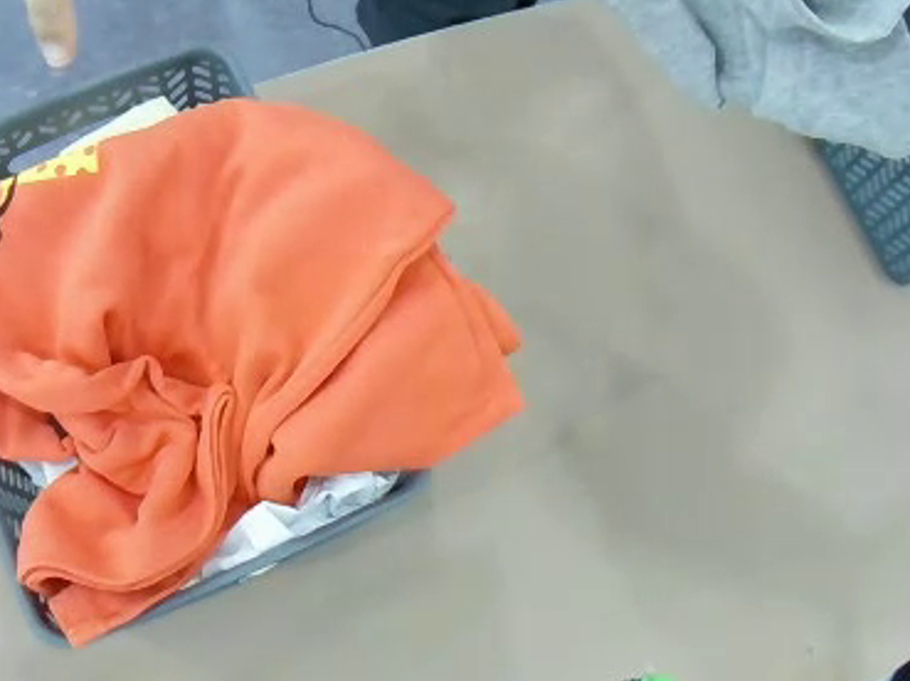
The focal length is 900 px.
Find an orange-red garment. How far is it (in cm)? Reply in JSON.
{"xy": [213, 326], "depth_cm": 43.6}
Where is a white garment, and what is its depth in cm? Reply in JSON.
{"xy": [314, 519], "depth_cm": 45.3}
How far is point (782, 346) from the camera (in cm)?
61.9
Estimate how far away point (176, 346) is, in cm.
45.0
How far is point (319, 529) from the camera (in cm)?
46.1
